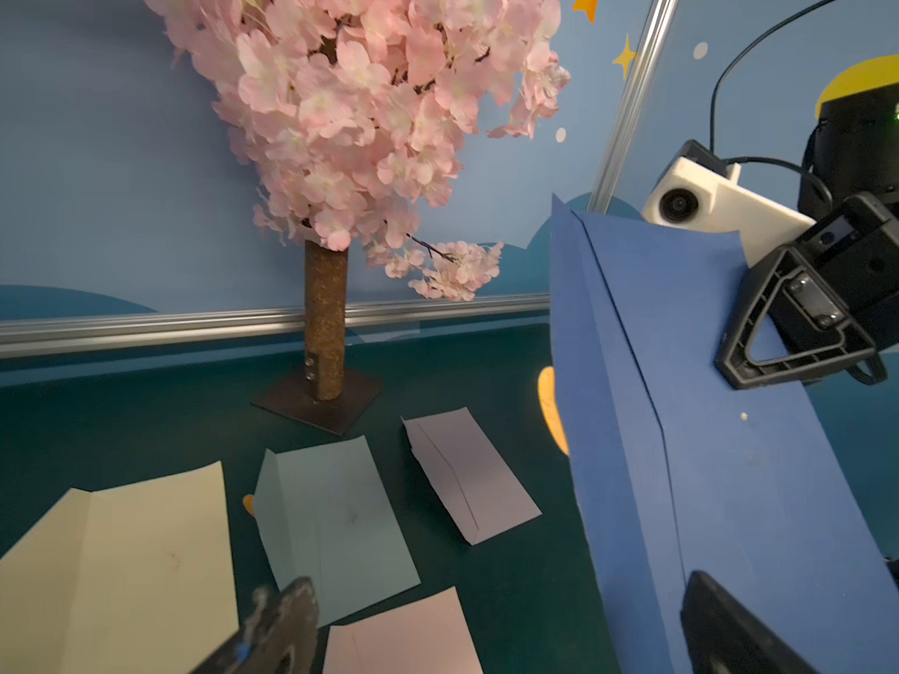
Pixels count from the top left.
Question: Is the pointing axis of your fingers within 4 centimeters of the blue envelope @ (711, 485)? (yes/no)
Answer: No

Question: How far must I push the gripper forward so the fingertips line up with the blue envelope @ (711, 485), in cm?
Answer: It's 4 centimeters.

